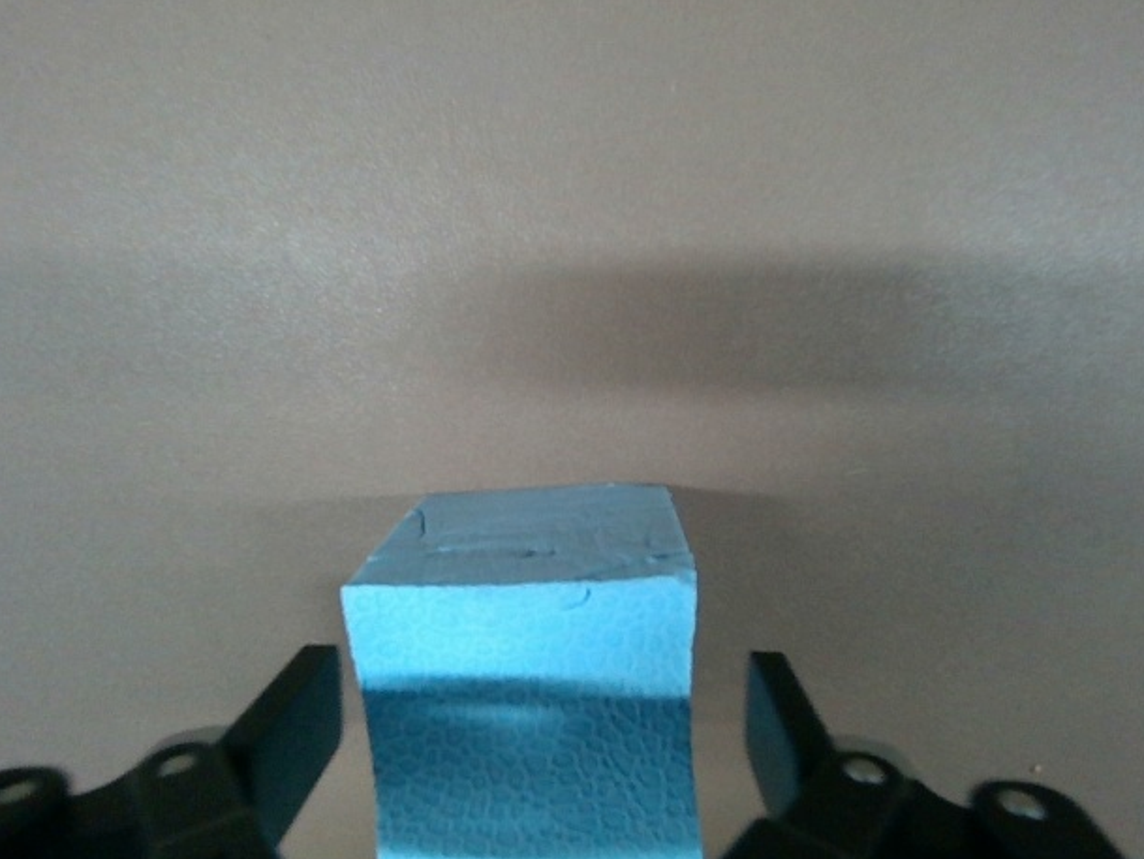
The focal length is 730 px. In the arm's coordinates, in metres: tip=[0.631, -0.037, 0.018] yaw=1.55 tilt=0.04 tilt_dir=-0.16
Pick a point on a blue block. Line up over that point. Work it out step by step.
Blue block: at (525, 687)
Where the gripper would land: (544, 697)
Error right in the picture ≈ 0.000 m
Error up in the picture ≈ 0.025 m
Picture right, in the arm's axes = (cos(yaw), sin(yaw)) = (cos(1.55), sin(1.55)) = (0.021, 1.000)
Picture up, in the arm's axes = (-sin(yaw), cos(yaw)) = (-1.000, 0.021)
Move = error right · picture right + error up · picture up = 0.000 · (0.021, 1.000) + 0.025 · (-1.000, 0.021) = (-0.025, 0.001) m
Target = tip + move = (0.631, -0.037) + (-0.025, 0.001) = (0.606, -0.036) m
Length of the move = √((-0.025)² + 0.001²) = 0.025 m
Lined up to begin with (within 0.02 m)? 0.025 ≥ 0.02, so no
